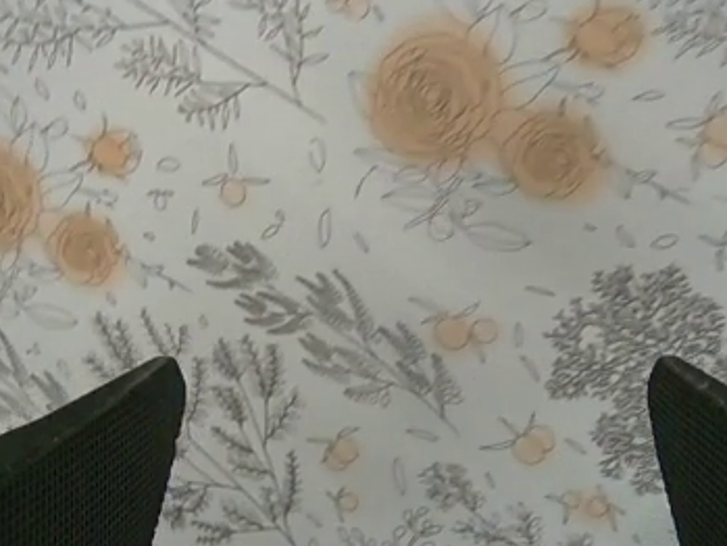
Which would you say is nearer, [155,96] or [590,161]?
[590,161]

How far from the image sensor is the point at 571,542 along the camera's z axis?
0.913ft

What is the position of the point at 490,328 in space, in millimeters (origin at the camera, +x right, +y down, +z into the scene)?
(42, 18, 271)

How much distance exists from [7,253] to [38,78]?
6.7 centimetres

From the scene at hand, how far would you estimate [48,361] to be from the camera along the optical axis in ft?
1.06

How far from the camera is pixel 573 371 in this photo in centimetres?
26.5

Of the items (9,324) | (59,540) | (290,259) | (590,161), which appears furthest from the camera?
(9,324)

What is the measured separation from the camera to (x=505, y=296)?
26.7 centimetres

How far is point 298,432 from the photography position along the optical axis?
0.980 feet

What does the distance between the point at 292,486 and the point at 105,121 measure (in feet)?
0.48

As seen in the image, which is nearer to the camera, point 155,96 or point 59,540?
point 59,540

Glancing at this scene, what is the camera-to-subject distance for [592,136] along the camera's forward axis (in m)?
0.25

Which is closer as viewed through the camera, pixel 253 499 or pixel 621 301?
pixel 621 301

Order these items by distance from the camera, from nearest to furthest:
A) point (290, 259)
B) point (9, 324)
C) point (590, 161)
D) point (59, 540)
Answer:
1. point (59, 540)
2. point (590, 161)
3. point (290, 259)
4. point (9, 324)

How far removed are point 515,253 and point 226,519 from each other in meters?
0.15

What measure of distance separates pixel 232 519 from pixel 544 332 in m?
0.14

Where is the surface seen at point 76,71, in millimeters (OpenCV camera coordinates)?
(-100, -71, 293)

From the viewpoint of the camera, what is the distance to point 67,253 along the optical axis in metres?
0.31

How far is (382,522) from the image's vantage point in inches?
11.70

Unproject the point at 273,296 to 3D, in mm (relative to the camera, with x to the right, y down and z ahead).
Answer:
(-31, 8, 290)

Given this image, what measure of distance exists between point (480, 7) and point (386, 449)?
0.500 feet

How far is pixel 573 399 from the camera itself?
0.27 meters

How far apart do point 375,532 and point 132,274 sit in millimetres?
129
